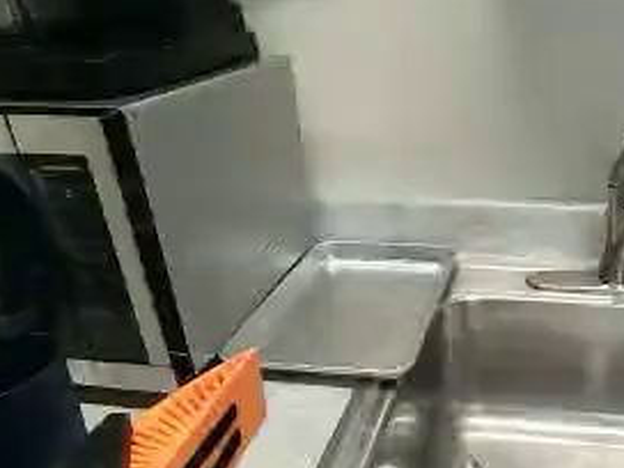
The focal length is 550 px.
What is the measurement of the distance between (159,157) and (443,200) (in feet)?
1.386

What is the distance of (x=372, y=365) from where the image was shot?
58.1 centimetres

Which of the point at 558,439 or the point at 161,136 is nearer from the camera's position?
the point at 161,136

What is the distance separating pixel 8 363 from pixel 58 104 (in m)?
0.213

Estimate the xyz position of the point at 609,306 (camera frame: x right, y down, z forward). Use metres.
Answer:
(0.371, 0.093, 0.617)

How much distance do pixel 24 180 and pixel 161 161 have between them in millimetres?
109

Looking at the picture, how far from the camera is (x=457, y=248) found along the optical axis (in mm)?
804

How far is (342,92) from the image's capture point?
0.795 meters

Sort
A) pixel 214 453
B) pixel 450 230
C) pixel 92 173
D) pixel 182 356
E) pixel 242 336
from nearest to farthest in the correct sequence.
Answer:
pixel 214 453 → pixel 92 173 → pixel 182 356 → pixel 242 336 → pixel 450 230

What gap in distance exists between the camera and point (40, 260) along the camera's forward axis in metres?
0.567

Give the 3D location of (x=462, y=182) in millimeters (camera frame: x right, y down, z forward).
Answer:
(222, -79, 788)

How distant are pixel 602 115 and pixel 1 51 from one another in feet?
2.162

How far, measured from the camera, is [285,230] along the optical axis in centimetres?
76.3

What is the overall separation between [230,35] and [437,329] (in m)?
0.412

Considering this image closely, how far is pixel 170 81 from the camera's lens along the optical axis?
0.572 m

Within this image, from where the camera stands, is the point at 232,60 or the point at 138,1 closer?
the point at 138,1

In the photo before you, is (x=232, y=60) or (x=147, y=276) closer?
(x=147, y=276)

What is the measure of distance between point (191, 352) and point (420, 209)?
1.268 feet

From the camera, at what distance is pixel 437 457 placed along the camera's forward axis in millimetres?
653

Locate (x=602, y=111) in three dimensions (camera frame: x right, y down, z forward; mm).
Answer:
(392, -173, 671)

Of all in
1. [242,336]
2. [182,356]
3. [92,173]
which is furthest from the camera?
[242,336]

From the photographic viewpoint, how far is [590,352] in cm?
64.2

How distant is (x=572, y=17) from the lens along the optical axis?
641mm
